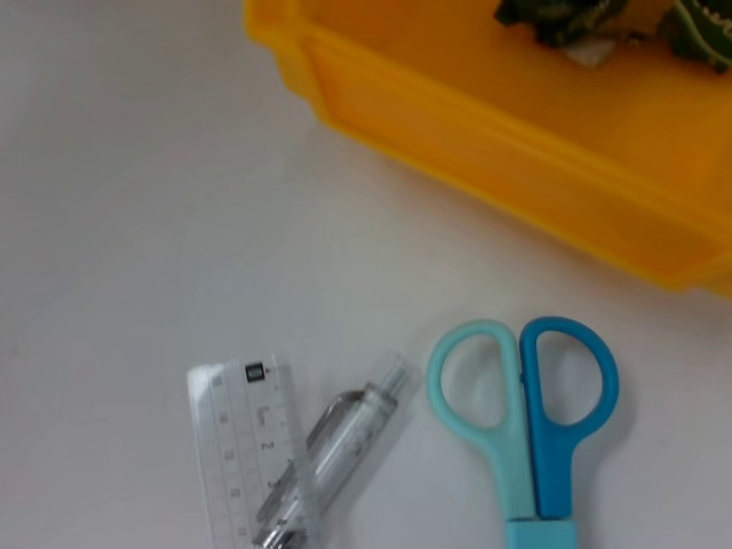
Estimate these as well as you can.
does the surface at <395, 406> sit further than 0.13 meters away from the lens
Yes or no?
yes
does the surface at <150, 431> sit further than 0.4 meters away from the lens
Yes or no?
no
does the surface at <64, 236> sit further than 0.6 meters away from the lens
Yes or no?
no
does the surface at <541, 376> sit further than 0.12 meters away from the lens
Yes or no?
yes
